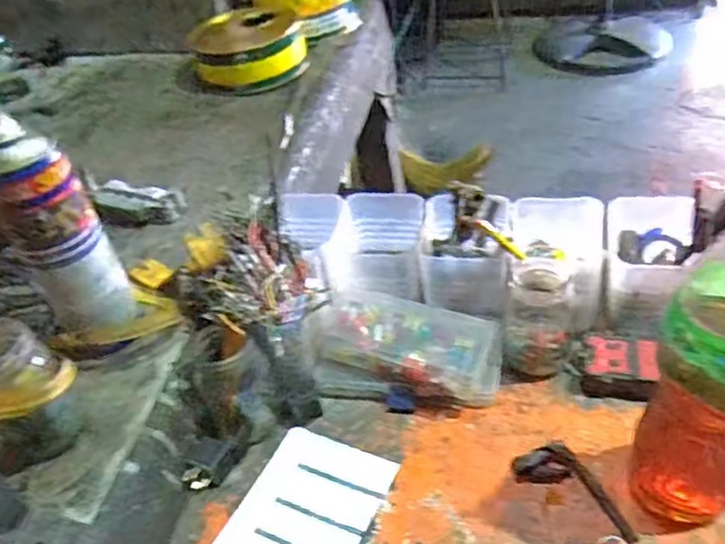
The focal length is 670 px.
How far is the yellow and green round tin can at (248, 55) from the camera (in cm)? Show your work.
Edges: (188, 48), (308, 48)
True size ≈ 18.1 cm
Apparent size = 308 - 188 = 120 px
Distance from the camera = focal length * true size / apparent size = 670 * 18.1 / 120 = 101.1 cm
